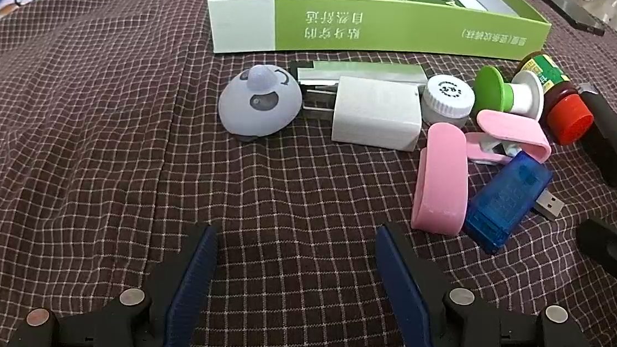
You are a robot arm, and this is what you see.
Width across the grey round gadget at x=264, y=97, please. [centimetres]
3.9 centimetres

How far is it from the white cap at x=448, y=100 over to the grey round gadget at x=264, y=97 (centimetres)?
8.8 centimetres

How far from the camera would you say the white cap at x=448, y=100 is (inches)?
6.0 inches

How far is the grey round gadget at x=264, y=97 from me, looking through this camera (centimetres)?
14.9 centimetres

